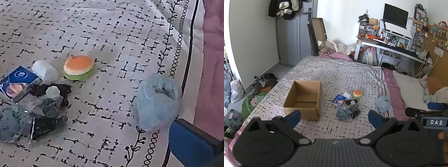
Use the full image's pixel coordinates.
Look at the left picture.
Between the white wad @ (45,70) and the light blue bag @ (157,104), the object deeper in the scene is the white wad.
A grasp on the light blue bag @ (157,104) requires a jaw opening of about 0.074m.
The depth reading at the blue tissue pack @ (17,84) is 0.539m.
